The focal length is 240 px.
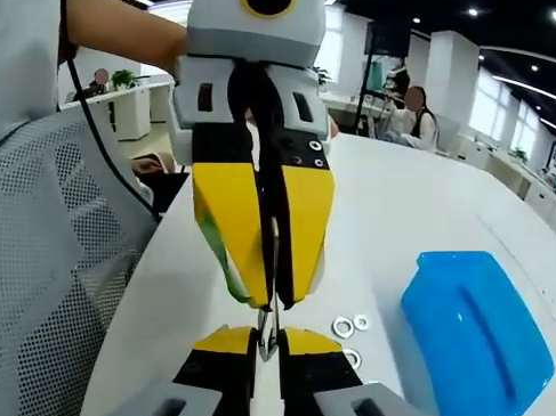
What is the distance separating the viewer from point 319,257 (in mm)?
79

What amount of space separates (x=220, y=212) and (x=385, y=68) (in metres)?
2.027

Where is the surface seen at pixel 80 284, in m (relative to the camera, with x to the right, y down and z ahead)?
(-0.180, 0.067, 0.157)

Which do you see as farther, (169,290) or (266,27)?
(169,290)

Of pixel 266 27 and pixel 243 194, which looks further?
pixel 266 27

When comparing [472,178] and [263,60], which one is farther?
[472,178]

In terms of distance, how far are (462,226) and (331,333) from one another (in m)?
0.343

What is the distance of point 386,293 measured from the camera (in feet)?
0.668

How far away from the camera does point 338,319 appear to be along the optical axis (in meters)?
0.176

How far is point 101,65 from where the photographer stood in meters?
2.845

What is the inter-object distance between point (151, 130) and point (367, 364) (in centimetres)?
390.6

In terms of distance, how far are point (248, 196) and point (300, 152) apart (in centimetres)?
3.1

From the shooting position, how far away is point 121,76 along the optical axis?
2.638 metres

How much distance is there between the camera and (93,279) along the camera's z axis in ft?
0.568

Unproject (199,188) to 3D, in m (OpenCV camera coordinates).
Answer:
(-0.026, -0.007, 0.076)

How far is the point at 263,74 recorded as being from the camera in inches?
4.79

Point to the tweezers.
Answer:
(266,323)

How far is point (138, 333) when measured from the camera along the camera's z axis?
0.138 metres
